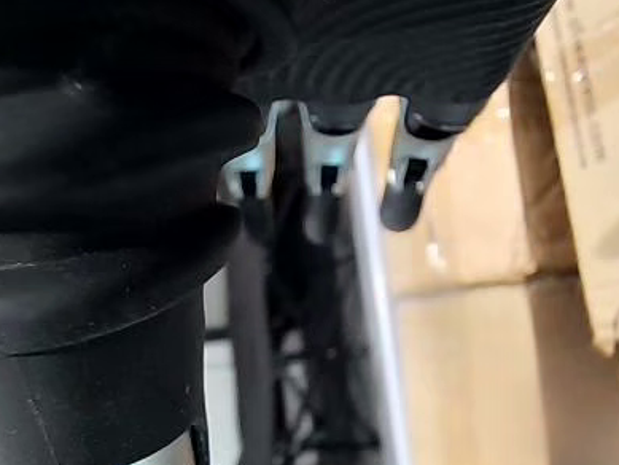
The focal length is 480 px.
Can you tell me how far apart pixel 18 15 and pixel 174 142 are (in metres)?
0.02

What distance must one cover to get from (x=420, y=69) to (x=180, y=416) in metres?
0.07

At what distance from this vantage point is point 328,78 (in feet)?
0.29

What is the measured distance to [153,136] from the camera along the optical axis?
5.1 centimetres

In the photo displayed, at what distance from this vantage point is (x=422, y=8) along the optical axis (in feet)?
0.24

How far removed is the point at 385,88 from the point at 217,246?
49 mm

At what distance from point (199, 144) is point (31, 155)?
0.02m

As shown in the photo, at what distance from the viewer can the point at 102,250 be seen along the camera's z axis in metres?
0.06

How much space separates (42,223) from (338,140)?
0.352ft

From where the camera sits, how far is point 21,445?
0.06 m

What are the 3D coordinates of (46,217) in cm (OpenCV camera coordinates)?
(-2.7, -0.2, 4.8)

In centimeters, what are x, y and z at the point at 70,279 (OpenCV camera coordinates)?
(-2.8, 0.5, 5.3)

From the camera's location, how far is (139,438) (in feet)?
0.23

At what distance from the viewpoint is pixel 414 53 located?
0.276 ft

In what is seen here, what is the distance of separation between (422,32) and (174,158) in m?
0.04

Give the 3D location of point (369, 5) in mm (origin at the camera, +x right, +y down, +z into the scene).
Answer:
(8, -29, 69)

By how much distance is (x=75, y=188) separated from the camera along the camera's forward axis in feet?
0.16

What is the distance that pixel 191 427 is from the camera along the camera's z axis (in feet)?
0.25
